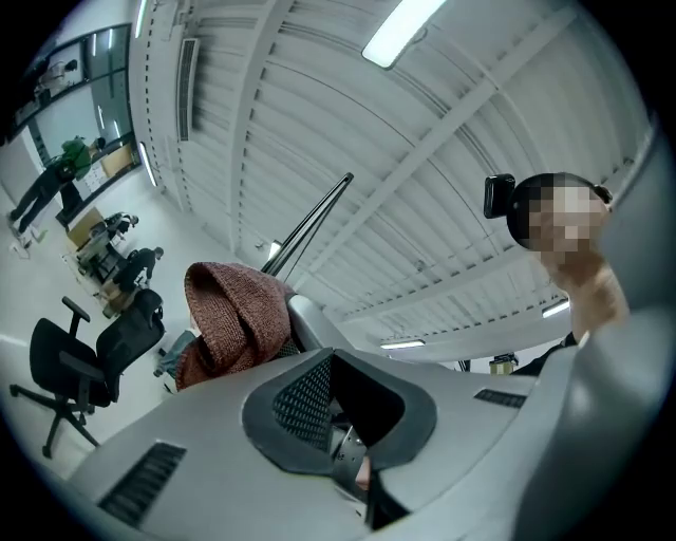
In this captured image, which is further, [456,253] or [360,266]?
[360,266]

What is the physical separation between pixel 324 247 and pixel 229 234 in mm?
1971

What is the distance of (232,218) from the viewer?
2.435 m

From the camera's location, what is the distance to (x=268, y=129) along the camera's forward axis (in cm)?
129.3

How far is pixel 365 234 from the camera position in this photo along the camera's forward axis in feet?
6.174

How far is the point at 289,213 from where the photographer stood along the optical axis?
2.110m

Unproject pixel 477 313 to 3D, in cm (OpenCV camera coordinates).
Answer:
(239.2, 78.3, 208.6)

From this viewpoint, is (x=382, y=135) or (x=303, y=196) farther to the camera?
(x=303, y=196)

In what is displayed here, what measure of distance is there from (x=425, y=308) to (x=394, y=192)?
2068 millimetres

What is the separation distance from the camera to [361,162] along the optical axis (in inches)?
50.68

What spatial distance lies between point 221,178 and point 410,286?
11.116 ft

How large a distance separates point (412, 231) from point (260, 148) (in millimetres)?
1956

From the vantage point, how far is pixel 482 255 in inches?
56.06

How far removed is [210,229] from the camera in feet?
10.718

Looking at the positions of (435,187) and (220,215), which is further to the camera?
(220,215)

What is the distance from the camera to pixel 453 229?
1.388m

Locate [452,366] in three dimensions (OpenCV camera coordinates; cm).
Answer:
(347.3, 294.0, 362.6)
